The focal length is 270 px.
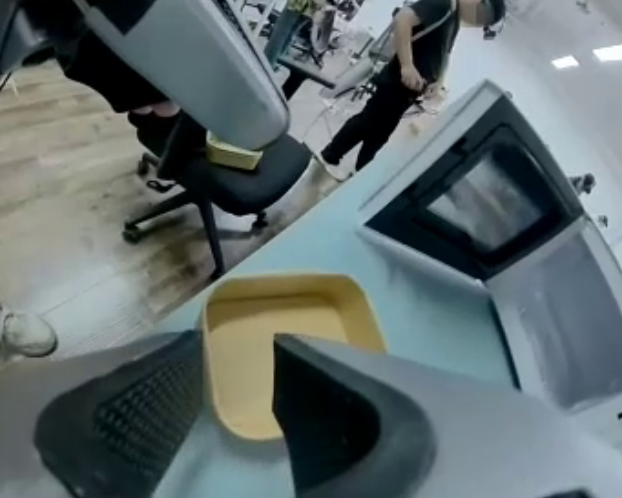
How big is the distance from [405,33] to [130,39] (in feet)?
5.27

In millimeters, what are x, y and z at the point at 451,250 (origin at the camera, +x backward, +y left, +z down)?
(-474, -241, 9)

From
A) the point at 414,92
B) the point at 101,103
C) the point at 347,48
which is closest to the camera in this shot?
the point at 101,103

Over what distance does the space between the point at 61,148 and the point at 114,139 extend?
0.852ft

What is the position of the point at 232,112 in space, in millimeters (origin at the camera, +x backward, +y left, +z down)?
(-78, 24, -44)

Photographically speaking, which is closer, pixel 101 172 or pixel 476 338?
pixel 476 338

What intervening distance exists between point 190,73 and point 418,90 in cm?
161.5

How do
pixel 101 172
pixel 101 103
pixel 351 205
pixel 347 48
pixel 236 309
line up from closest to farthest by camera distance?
1. pixel 236 309
2. pixel 351 205
3. pixel 101 172
4. pixel 101 103
5. pixel 347 48

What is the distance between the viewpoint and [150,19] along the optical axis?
0.161 feet

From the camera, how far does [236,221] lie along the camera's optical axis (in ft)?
4.13

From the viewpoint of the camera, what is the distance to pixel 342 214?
41.1cm

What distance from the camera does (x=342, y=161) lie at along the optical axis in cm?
219.6

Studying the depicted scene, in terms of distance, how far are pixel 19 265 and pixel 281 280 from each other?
945mm

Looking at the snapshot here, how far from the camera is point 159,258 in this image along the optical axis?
3.011 feet

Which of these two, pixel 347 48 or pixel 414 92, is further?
pixel 347 48

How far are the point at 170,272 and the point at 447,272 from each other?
0.86 m

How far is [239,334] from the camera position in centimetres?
23.3

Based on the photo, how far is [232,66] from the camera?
6.5cm

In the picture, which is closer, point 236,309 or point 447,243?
point 236,309

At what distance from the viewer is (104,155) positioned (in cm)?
94.4

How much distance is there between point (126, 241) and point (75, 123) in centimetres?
72.3

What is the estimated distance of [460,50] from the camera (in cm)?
438.4

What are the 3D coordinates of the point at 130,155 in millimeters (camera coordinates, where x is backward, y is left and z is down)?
(-1032, 825, -412)
